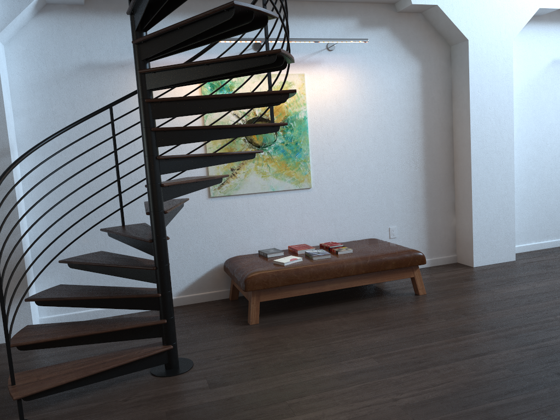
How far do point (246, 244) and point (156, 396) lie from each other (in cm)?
222

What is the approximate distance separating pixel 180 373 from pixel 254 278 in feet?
3.59

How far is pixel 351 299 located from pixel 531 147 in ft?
10.7

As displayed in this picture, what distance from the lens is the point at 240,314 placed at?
449 centimetres

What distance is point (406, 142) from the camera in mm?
5518

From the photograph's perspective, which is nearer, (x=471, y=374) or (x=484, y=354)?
(x=471, y=374)

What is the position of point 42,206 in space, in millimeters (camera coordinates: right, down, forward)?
(-2163, -32, 4425)

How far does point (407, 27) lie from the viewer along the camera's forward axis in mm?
5391

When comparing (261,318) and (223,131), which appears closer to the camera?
(223,131)

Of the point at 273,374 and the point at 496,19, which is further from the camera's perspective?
the point at 496,19

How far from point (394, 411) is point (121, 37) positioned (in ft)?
12.8

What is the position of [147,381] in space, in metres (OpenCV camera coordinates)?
(-0.88, 1.14, 3.24)

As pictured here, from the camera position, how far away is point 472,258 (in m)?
5.59

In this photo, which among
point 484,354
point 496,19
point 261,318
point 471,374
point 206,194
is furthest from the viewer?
point 496,19

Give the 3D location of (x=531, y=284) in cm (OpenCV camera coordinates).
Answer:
(248, 74, 478)

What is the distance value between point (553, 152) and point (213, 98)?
16.2 ft

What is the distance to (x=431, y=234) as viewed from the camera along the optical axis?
226 inches

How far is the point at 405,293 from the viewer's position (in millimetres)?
4763

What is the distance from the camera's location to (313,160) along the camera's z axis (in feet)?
17.0

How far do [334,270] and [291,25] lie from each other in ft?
8.34

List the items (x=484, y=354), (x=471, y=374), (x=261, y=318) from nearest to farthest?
1. (x=471, y=374)
2. (x=484, y=354)
3. (x=261, y=318)

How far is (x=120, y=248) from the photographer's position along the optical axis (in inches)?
184

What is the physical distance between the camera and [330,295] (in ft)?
16.0
